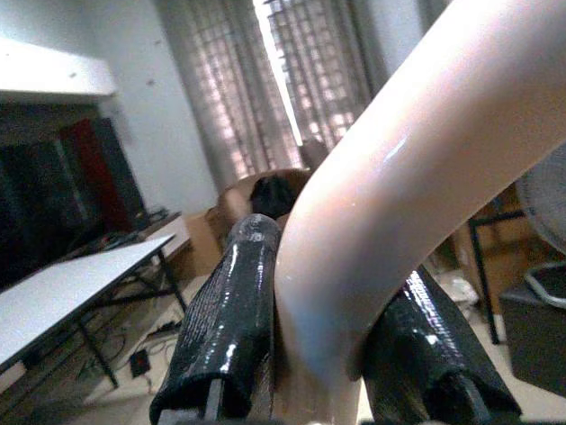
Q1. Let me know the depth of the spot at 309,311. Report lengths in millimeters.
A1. 63 millimetres.

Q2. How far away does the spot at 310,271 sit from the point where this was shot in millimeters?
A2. 61 millimetres.

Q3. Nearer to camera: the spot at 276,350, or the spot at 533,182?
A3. The spot at 276,350.

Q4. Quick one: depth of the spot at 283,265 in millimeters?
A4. 66 millimetres.

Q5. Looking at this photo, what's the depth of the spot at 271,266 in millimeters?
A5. 73 millimetres.

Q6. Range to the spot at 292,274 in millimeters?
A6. 64 millimetres.

